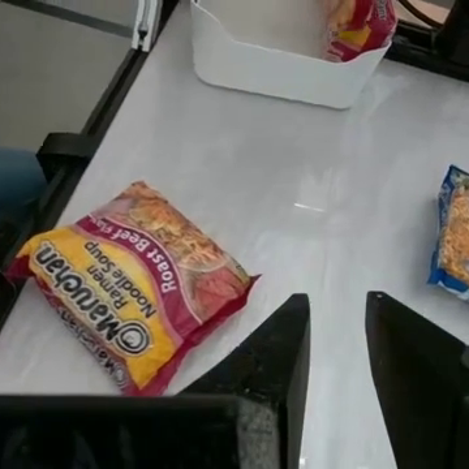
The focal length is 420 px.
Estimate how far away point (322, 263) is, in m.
0.351
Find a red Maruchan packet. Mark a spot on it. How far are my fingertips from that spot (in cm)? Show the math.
Where the fingertips would meet: pixel (336, 308), depth ≈ 10.9 cm
Red Maruchan packet: pixel (141, 282), depth ≈ 26.9 cm
Ahead = object depth - fingertip depth = 26.9 - 10.9 = 16.0 cm
Right of the fingertips ≈ -10.9 cm
Down from the fingertips ≈ 1.1 cm
Distance = √(ahead² + right² + down²) = √(16.0² + (-10.9)² + 1.1²) = 19.4 cm
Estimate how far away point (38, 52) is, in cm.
152.8
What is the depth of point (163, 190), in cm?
35.3
